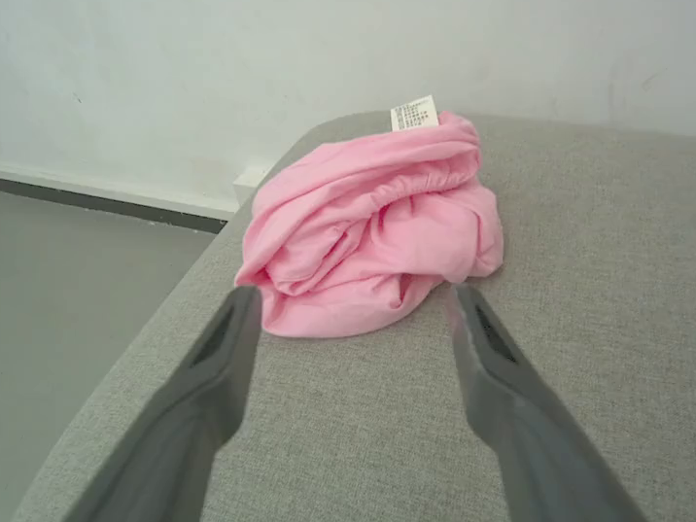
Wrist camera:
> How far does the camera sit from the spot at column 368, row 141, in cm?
26.7
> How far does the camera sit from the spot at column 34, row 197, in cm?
113.6
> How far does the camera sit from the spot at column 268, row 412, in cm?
25.1
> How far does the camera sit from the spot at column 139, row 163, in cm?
91.8
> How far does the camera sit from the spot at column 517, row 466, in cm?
6.9
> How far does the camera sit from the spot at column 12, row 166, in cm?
108.9
